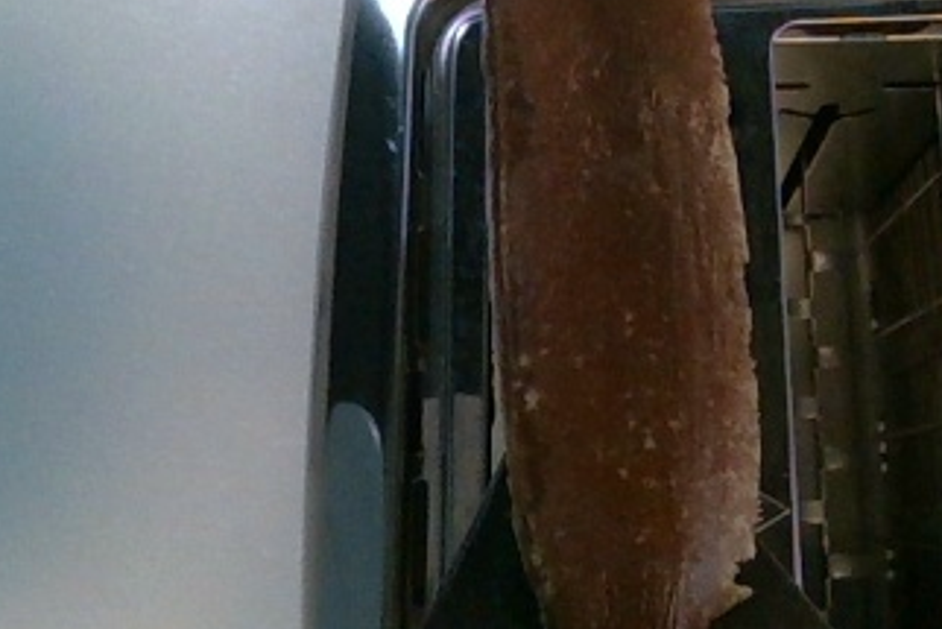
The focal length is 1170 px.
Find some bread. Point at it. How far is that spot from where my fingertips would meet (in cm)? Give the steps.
Where the fingertips would meet: pixel (591, 462), depth ≈ 10.0 cm
Bread: pixel (612, 188), depth ≈ 8.2 cm
Forward = object depth - fingertip depth = 8.2 - 10.0 = -1.8 cm
Right of the fingertips ≈ 0.0 cm
Down from the fingertips ≈ -2.3 cm
Total distance = √(forward² + right² + down²) = √((-1.8)² + 0.0² + (-2.3)²) = 2.9 cm
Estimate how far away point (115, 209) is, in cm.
42.8
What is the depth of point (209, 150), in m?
0.430
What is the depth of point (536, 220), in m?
0.081
